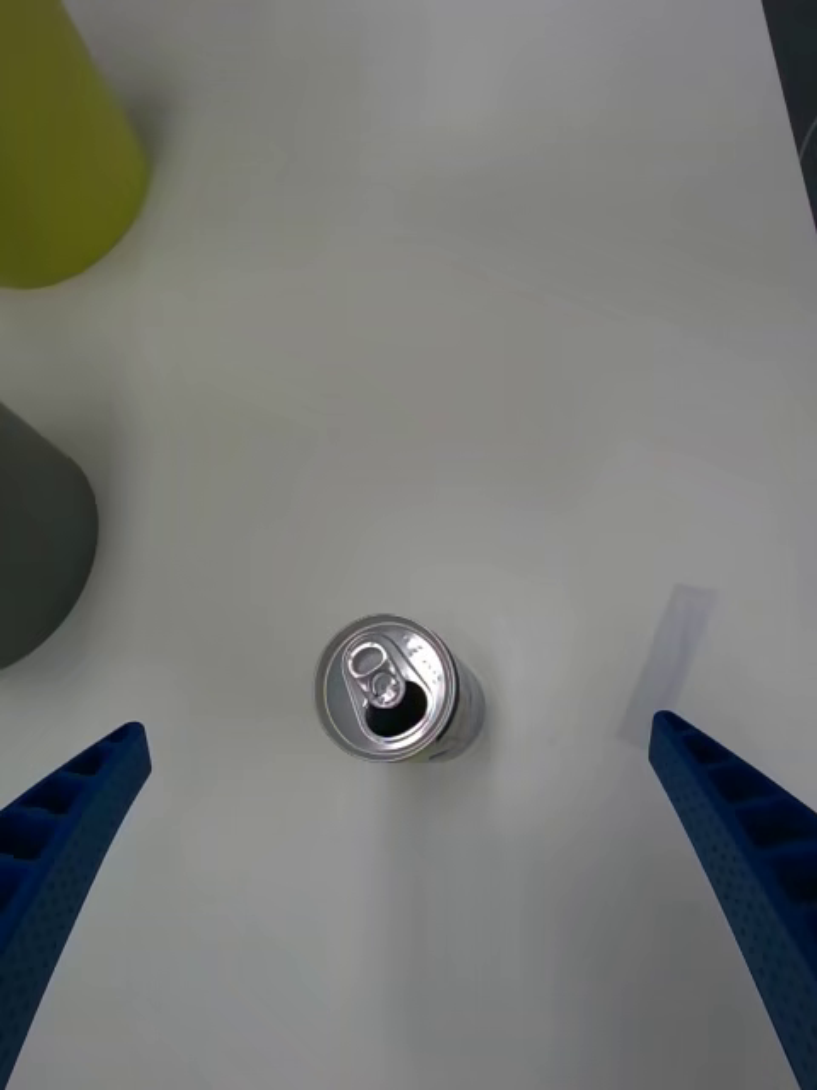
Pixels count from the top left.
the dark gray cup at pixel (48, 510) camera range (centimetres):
36.4
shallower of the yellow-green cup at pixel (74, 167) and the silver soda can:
silver soda can
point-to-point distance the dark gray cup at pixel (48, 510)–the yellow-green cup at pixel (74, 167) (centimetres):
23.4
